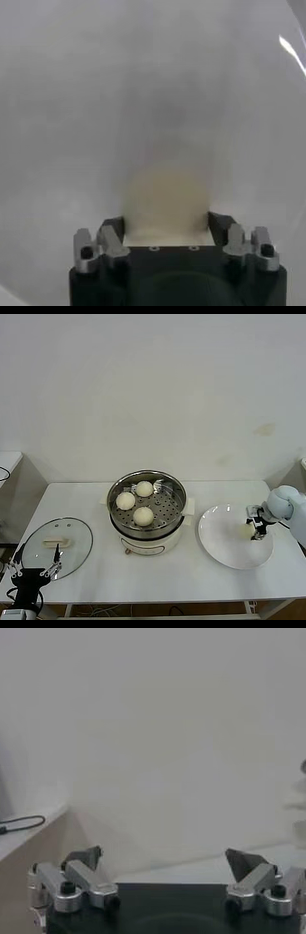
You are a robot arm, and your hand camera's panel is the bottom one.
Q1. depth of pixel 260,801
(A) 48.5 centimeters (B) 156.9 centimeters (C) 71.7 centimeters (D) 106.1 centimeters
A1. C

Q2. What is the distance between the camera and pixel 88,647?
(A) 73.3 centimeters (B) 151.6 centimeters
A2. A

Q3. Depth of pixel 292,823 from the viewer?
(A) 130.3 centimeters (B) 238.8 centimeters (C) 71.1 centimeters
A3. C

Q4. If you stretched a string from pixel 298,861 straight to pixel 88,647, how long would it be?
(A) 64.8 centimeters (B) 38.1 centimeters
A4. A

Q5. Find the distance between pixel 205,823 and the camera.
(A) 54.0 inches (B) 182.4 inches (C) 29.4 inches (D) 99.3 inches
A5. C

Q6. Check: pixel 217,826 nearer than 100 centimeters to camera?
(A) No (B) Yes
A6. B

